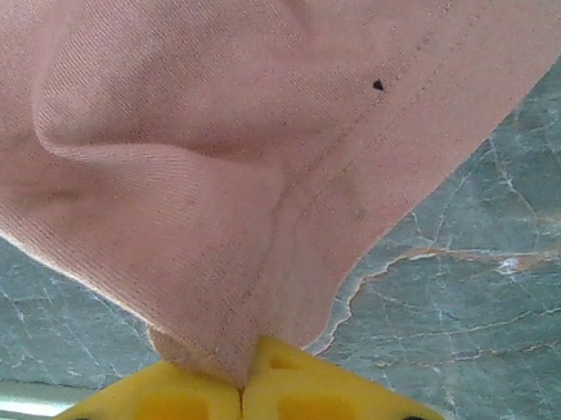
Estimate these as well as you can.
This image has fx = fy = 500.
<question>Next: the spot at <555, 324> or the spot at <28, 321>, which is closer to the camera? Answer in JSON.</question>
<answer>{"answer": "spot at <555, 324>"}</answer>
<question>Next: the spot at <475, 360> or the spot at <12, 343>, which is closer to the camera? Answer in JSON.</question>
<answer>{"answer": "spot at <475, 360>"}</answer>
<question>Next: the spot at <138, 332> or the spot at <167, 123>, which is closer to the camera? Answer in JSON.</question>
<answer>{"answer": "spot at <167, 123>"}</answer>
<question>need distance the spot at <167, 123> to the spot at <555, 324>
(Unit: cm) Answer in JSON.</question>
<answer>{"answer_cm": 13.0}</answer>
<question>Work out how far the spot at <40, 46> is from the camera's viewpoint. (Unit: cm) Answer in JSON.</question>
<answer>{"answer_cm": 12.8}</answer>
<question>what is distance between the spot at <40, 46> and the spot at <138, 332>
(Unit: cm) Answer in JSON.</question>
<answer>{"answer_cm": 11.9}</answer>
